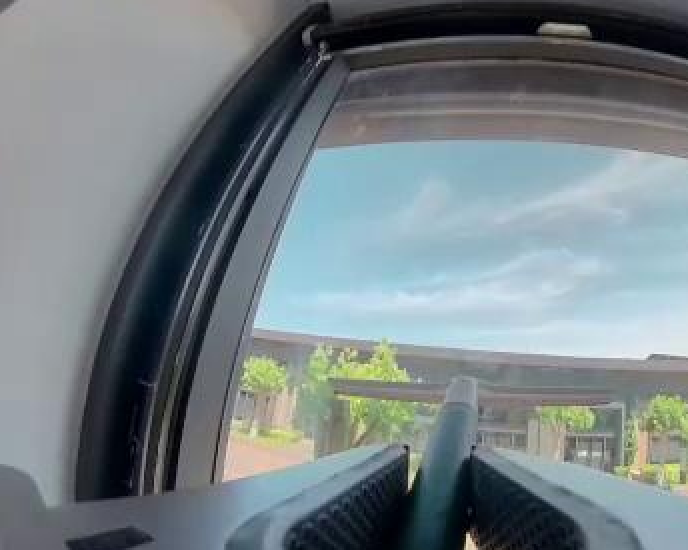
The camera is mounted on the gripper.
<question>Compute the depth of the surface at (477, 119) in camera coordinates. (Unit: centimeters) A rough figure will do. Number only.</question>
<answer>40</answer>
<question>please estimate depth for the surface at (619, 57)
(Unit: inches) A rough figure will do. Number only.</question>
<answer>12</answer>
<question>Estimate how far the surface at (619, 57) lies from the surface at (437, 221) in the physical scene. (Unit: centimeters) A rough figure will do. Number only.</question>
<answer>44</answer>
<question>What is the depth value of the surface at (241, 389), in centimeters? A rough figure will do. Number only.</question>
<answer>36</answer>
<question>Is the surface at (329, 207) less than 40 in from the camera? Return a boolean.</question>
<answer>True</answer>
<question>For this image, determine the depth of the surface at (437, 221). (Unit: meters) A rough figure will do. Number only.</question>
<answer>0.35</answer>
